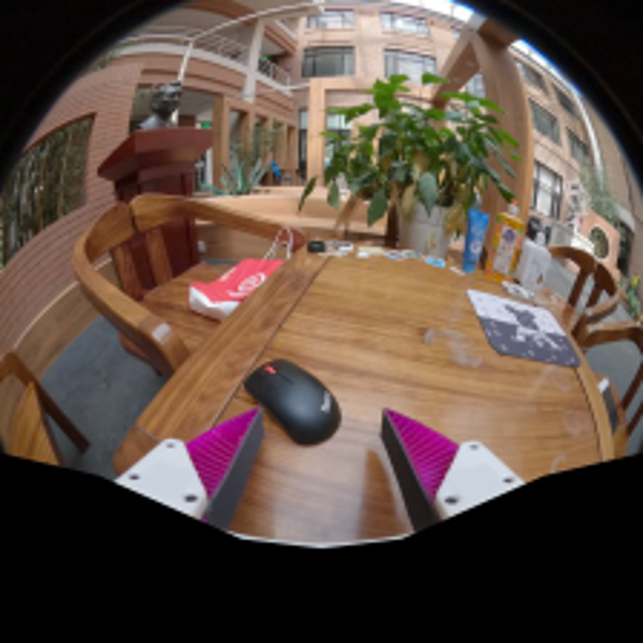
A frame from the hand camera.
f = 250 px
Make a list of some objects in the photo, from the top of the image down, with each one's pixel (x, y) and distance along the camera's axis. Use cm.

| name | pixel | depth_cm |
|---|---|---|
| dark red pedestal | [156, 159] | 91.7 |
| blue tube | [477, 222] | 48.6 |
| orange bottle | [506, 231] | 45.7 |
| wooden chair | [150, 239] | 73.8 |
| red and white bag | [228, 291] | 68.7 |
| black computer mouse | [297, 400] | 20.8 |

